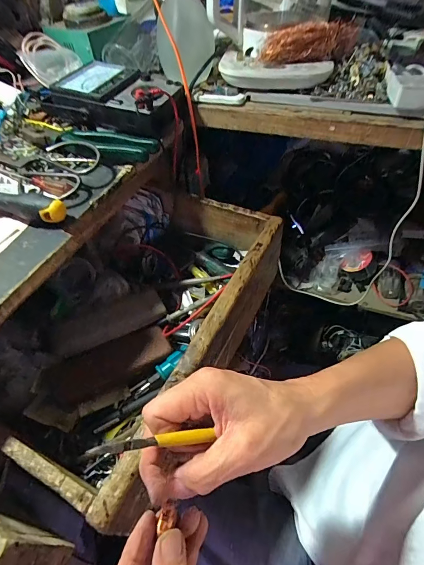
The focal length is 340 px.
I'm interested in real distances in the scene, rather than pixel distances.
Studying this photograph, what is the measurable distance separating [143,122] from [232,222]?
186mm

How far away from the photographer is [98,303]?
47.7 centimetres

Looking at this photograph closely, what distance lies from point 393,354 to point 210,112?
42.9cm

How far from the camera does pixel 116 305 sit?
47.4 centimetres

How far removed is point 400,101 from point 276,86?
0.169 m

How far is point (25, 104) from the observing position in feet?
1.710

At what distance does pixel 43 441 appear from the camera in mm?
391

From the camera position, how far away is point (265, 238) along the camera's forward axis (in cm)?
44.7

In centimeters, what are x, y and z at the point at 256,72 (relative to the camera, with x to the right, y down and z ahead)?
(6.4, -30.6, 49.6)

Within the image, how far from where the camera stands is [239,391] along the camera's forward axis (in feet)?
0.789

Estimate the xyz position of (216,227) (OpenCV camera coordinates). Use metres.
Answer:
(0.007, -0.087, 0.533)

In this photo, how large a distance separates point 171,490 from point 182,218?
0.402 metres

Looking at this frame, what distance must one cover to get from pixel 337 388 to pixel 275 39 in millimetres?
483

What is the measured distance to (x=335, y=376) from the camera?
0.910 feet

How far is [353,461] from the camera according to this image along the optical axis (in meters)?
0.439

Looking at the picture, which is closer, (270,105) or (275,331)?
(270,105)

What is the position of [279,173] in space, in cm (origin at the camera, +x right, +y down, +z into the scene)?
(16.4, -26.8, 83.4)

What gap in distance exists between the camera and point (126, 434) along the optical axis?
0.396 meters

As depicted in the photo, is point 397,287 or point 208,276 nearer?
point 208,276

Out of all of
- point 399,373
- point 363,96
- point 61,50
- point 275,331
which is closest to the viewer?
point 399,373

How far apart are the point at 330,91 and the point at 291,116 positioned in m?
0.068

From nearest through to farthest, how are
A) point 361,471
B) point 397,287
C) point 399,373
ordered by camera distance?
1. point 399,373
2. point 361,471
3. point 397,287

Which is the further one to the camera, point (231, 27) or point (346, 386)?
point (231, 27)
